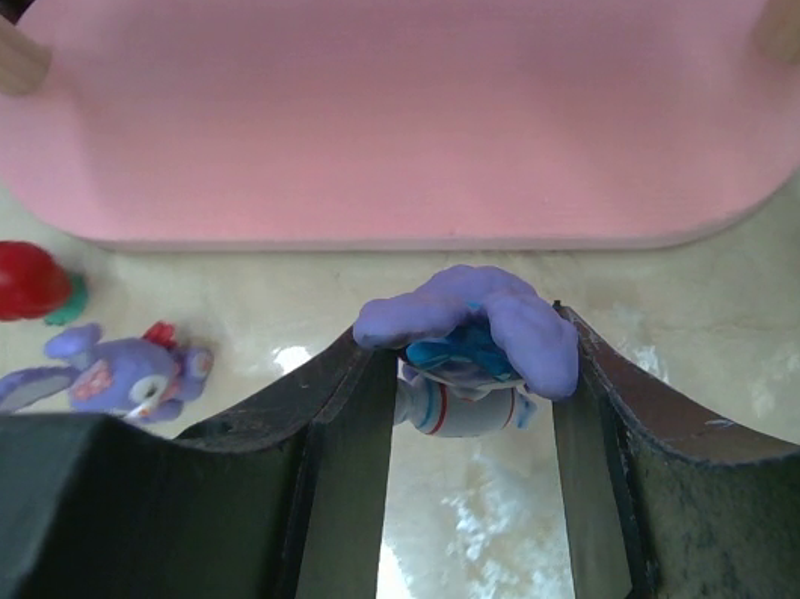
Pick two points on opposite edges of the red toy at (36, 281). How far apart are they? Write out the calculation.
True size ≈ 3.0 cm
Opposite edges: (36, 246), (36, 317)
Apparent size = 317 - 246 = 71 px
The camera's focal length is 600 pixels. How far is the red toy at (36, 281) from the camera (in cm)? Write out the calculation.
Distance = focal length × true size / apparent size = 600 × 3.0 / 71 = 25.4 cm
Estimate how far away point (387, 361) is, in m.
0.115
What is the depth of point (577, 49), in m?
0.261
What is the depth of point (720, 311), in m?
0.244
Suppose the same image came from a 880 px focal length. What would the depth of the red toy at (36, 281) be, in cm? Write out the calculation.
Distance = focal length × true size / apparent size = 880 × 3.0 / 71 = 37.2 cm
